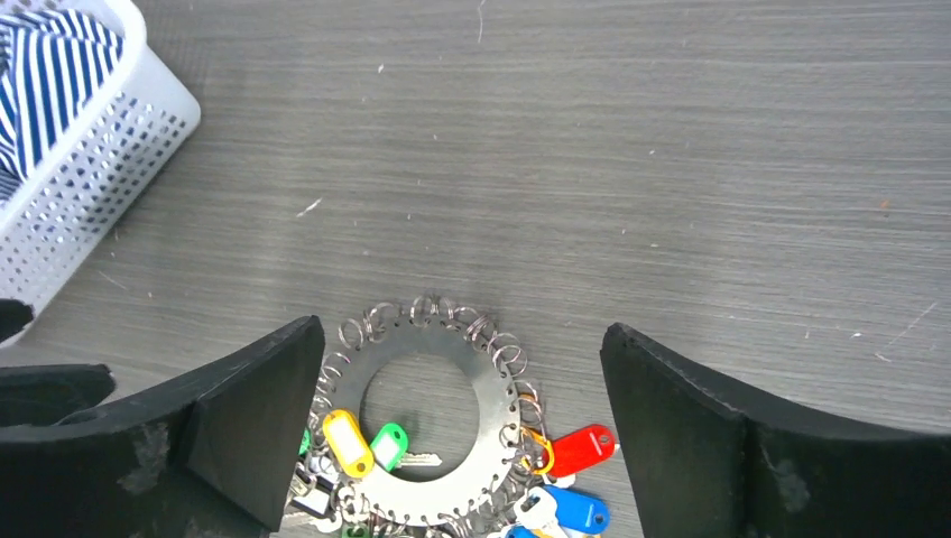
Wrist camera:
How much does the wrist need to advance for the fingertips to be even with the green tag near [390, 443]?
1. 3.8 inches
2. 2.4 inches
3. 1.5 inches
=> 3. 1.5 inches
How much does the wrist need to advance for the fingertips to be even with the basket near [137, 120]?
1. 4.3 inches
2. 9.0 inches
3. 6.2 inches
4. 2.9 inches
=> 2. 9.0 inches
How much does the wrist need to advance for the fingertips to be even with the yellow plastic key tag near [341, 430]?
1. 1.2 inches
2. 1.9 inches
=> 2. 1.9 inches
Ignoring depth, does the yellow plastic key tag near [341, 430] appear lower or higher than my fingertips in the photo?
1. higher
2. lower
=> 2. lower
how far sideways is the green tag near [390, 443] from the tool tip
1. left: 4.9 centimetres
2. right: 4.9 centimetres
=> 1. left: 4.9 centimetres
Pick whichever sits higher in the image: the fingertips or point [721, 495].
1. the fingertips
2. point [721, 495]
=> 1. the fingertips
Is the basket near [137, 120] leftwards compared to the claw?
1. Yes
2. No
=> 1. Yes
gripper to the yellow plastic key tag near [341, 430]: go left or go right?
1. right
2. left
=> 2. left
